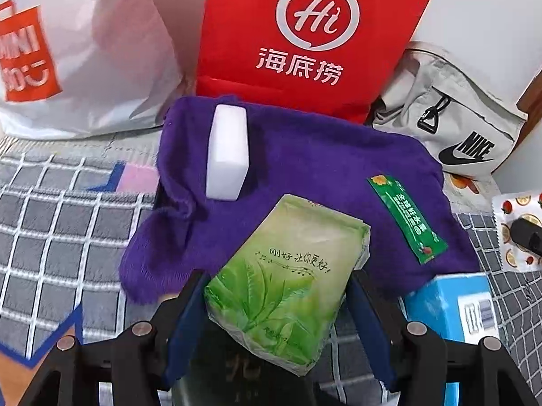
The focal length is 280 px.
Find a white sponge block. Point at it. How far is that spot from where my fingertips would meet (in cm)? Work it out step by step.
Where the fingertips would meet: pixel (278, 276), depth ≈ 13.1 cm
White sponge block: pixel (227, 153), depth ≈ 21.9 cm
Ahead = object depth - fingertip depth = 21.9 - 13.1 = 8.8 cm
Right of the fingertips ≈ -4.1 cm
Down from the fingertips ≈ -7.7 cm
Distance = √(ahead² + right² + down²) = √(8.8² + (-4.1)² + (-7.7)²) = 12.4 cm
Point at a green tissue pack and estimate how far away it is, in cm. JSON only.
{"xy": [290, 281], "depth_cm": 10.8}
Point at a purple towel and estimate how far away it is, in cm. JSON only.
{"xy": [319, 157], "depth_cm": 32.9}
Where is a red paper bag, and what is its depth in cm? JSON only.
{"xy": [305, 10], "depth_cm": 22.3}
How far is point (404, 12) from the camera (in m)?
0.22
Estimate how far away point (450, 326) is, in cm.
18.3
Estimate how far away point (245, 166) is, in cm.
22.1
